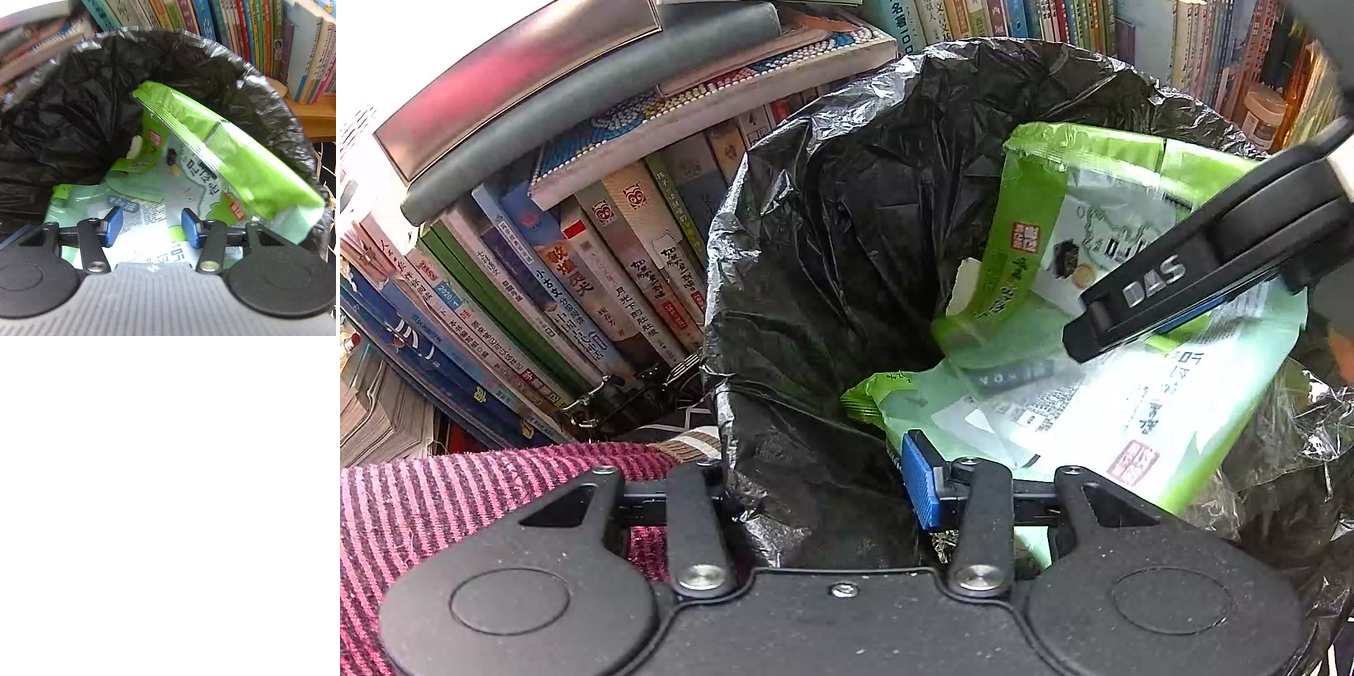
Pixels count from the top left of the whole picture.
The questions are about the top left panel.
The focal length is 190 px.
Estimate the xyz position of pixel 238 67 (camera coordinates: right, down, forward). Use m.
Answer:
(0.047, -0.065, 0.107)

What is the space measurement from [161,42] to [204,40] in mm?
32

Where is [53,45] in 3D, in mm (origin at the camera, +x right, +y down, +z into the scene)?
(-108, -119, 133)

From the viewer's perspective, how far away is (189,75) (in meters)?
0.135

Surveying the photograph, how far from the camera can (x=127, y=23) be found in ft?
0.536

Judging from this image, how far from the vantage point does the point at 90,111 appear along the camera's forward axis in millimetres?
173

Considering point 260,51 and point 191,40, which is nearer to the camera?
point 191,40

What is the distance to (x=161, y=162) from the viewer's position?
0.687ft

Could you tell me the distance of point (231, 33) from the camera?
19.2 centimetres

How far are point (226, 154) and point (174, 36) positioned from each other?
3.54 inches

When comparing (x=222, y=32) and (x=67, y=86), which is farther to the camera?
(x=222, y=32)

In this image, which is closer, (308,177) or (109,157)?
(308,177)

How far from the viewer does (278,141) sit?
0.103m

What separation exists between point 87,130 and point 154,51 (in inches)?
4.41

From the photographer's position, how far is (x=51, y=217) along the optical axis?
0.627ft

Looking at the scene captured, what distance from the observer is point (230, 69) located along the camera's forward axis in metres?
0.110

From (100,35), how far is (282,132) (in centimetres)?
14.4
